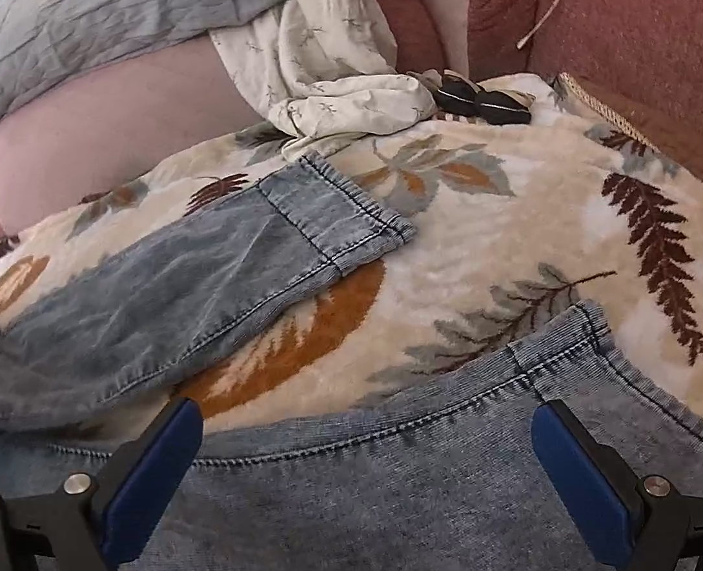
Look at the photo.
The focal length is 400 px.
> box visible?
no
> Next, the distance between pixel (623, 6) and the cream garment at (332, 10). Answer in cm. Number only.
37.6
